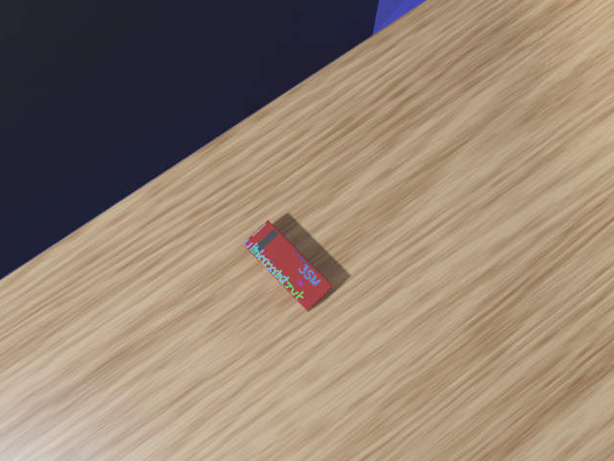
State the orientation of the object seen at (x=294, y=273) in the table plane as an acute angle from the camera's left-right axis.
46 degrees.
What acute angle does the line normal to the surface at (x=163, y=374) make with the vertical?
0 degrees.
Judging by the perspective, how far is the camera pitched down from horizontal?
78 degrees.
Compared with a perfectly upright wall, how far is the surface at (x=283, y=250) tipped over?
90 degrees.
